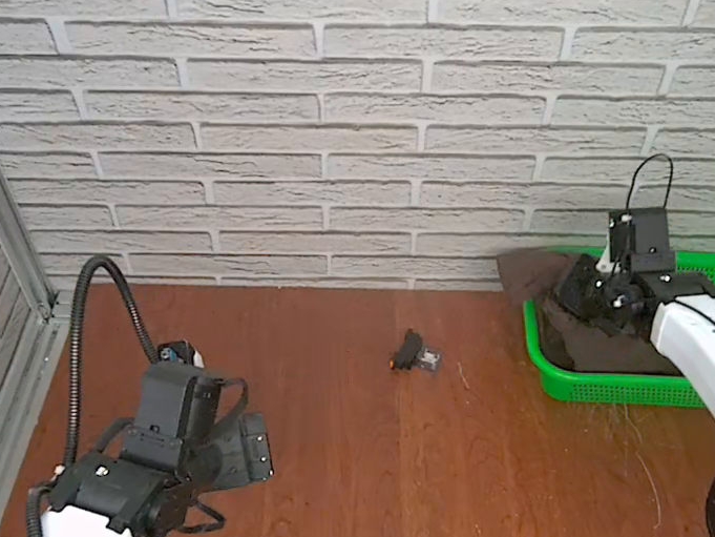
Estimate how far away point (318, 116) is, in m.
1.04
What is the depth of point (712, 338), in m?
0.71
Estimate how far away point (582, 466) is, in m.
1.05
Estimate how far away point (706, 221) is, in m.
1.18
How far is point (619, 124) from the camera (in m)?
1.05
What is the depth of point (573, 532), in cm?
98.6
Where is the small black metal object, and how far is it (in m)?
(412, 354), 1.147 m
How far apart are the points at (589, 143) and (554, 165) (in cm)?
5.5
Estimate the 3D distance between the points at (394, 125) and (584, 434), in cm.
50.8
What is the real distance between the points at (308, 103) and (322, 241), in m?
0.23
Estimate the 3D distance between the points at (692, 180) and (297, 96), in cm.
58.8
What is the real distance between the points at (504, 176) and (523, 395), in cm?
32.5
